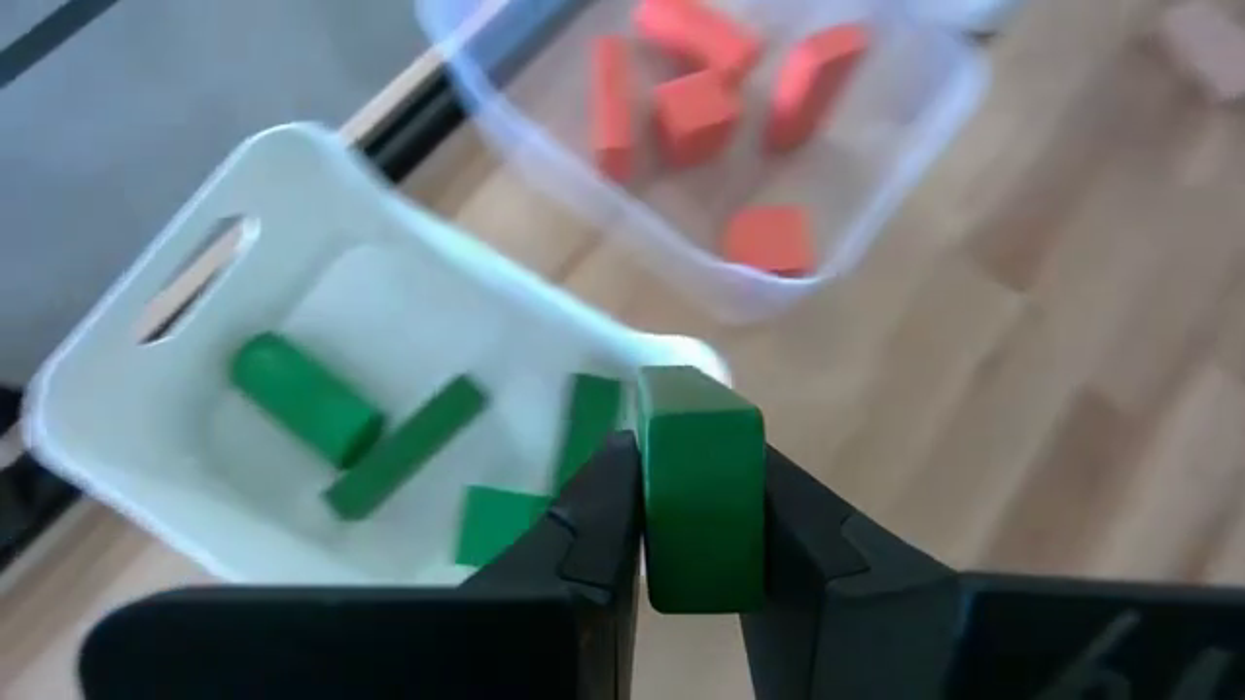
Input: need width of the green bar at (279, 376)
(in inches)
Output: about 1.1 in
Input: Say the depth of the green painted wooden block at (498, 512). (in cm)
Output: about 24.2 cm
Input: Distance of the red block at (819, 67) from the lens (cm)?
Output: about 26.9 cm
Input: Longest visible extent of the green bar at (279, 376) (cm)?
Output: about 6.6 cm
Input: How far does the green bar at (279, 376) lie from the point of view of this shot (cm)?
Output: about 25.6 cm
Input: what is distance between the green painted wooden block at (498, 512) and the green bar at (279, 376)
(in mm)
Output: about 107 mm
